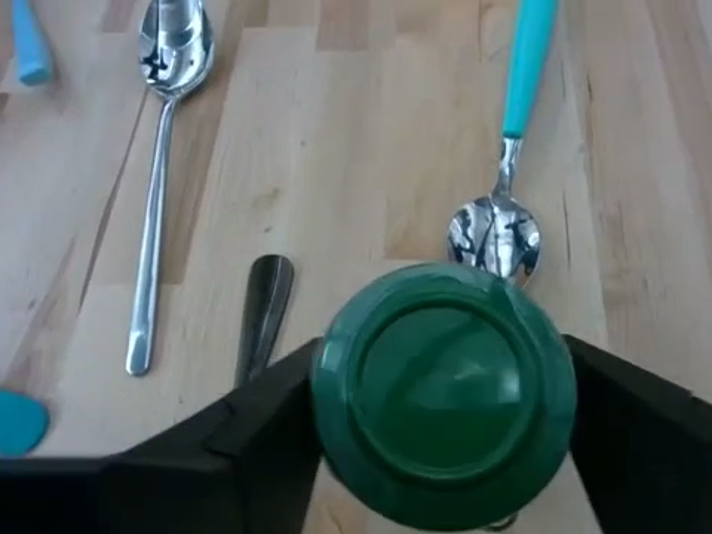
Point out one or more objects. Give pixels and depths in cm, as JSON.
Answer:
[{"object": "green lid", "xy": [442, 392], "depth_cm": 7.7}]

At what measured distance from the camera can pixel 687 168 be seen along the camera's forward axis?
0.201 metres

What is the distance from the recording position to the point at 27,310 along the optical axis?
220 mm

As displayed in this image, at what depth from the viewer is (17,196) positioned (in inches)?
9.73

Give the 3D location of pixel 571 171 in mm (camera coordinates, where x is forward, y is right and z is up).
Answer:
(208, 97, 43)

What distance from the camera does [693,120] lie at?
209 millimetres

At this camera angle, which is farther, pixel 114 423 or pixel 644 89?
pixel 644 89

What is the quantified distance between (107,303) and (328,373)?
0.169 metres

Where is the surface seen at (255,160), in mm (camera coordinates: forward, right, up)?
(235, -47, 51)

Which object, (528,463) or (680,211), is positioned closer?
(528,463)

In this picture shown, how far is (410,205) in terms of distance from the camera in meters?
0.213

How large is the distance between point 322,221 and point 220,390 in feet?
0.269

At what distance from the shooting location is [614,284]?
7.28 inches

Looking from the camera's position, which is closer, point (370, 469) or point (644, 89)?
point (370, 469)

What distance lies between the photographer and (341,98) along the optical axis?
0.244 meters

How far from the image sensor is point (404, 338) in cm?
8.0

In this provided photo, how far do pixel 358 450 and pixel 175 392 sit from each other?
0.458 ft

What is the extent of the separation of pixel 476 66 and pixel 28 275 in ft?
0.766
